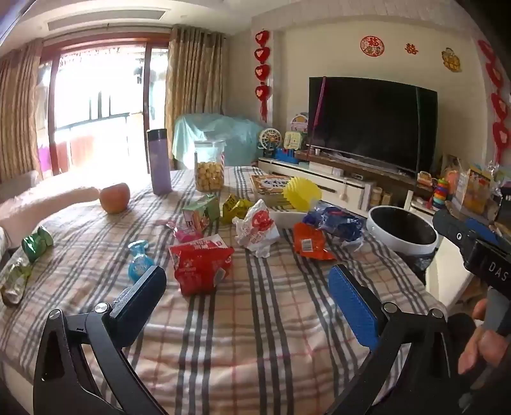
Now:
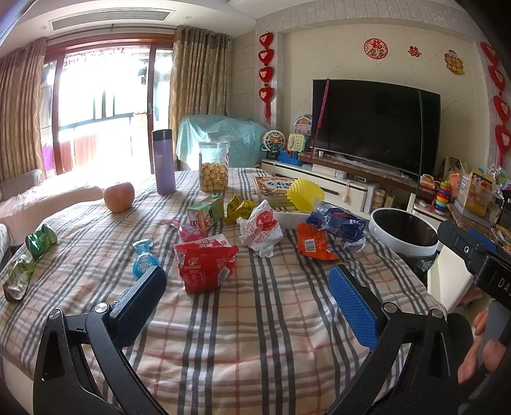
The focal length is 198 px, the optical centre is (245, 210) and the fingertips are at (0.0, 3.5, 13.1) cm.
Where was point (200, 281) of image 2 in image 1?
[196, 283]
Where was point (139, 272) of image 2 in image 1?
[135, 274]
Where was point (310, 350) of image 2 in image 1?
[307, 353]
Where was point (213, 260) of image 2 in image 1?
[208, 262]
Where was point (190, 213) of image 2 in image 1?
[185, 214]
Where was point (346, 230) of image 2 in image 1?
[343, 229]
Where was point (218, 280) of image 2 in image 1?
[214, 282]
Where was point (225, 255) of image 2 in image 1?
[221, 257]
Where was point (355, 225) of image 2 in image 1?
[353, 224]
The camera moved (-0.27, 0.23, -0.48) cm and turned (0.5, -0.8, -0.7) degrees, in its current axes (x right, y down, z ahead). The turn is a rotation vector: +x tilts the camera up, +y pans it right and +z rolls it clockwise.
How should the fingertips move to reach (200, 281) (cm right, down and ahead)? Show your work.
Same point in image 1: (196, 283)
Lens distortion: small
Corrected for the turn = (196, 283) rotated by (-0.5, 0.8, 0.7) degrees = (198, 284)
Shift in y = 284 - 281 = 3 px, too small to triangulate
Estimated depth ≈ 22.1 cm
Right of the camera ≈ -5.4 cm
Down from the camera ≈ 8.5 cm
Offset = (right, down, depth) - fingertips = (-5.4, 8.5, 22.1) - (0.0, 3.5, 13.1) = (-5.4, 5.0, 9.0) cm
Between the fingers? no
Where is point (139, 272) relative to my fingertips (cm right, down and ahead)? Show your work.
Same point in image 1: (135, 274)
Lens distortion: too large to triangulate
Estimated depth ≈ 24.5 cm
Right of the camera ≈ -15.4 cm
Down from the camera ≈ 9.0 cm
Offset = (right, down, depth) - fingertips = (-15.4, 9.0, 24.5) - (0.0, 3.5, 13.1) = (-15.4, 5.5, 11.4) cm
Between the fingers? no
